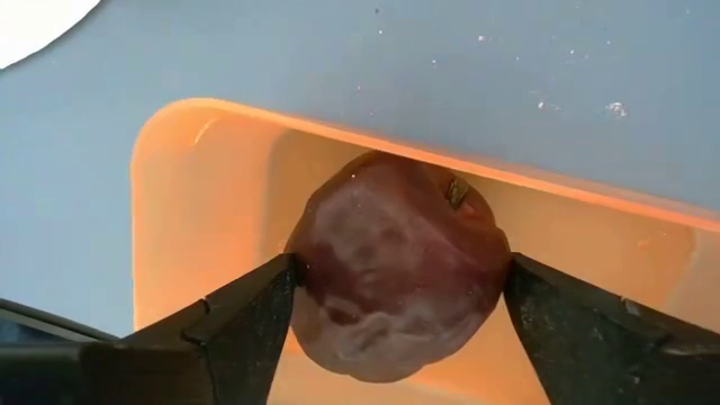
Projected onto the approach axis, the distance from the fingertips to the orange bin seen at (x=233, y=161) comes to 5.9 cm.
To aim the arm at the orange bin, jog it 6.6 cm left and 1.8 cm up.
